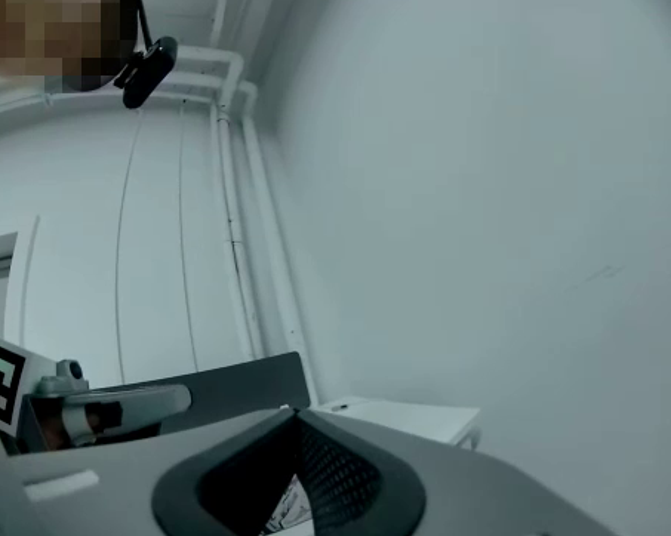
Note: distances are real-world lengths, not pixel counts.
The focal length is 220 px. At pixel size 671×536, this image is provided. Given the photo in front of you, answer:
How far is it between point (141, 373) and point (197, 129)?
59.79 inches

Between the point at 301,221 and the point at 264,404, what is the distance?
100.4 cm

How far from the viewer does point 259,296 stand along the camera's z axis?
0.991m

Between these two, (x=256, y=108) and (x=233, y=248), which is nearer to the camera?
(x=233, y=248)

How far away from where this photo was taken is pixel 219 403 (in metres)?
0.618

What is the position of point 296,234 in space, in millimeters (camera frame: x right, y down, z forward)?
(-215, -192, 1260)

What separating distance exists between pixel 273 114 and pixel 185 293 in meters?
1.577

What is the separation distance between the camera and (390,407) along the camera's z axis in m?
0.636

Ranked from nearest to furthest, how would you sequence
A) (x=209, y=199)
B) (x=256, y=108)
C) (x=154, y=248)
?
(x=154, y=248), (x=209, y=199), (x=256, y=108)

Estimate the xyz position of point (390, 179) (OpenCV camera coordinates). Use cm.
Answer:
(19.8, -31.4, 79.3)

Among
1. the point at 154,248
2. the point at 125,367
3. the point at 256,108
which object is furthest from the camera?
the point at 256,108

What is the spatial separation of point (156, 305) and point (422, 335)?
3.364 feet

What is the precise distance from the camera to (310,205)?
1.235 m

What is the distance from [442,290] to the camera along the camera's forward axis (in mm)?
651

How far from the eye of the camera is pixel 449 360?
615 millimetres

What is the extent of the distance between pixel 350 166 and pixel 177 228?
85.1cm

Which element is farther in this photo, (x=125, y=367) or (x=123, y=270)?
(x=123, y=270)

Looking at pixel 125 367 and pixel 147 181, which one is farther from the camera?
pixel 147 181

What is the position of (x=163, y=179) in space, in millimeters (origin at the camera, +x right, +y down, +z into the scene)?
(-897, -513, 972)

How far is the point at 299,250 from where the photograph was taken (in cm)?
122.1

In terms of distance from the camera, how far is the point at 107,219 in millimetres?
730

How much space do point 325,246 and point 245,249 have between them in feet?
1.316

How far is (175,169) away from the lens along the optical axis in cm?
103.5
